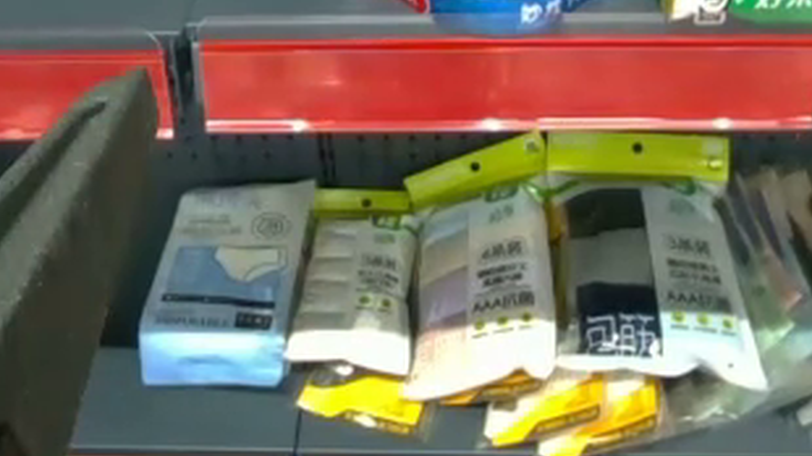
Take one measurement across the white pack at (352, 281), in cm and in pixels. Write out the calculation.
Actual span: about 9.0 cm
Opposite edges: (305, 279), (410, 284)
Span in pixels = sqrt((410 - 305)^2 + (284 - 279)^2) = 105 px
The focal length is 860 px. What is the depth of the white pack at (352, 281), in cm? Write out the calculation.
Distance from the camera = focal length * actual span / span in pixels = 860 * 9.0 / 105 = 73.7 cm
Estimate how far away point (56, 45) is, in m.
0.36
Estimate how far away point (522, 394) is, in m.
0.67
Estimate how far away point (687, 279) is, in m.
0.68
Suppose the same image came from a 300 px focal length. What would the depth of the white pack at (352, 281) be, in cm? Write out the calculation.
Distance from the camera = focal length * actual span / span in pixels = 300 * 9.0 / 105 = 25.7 cm
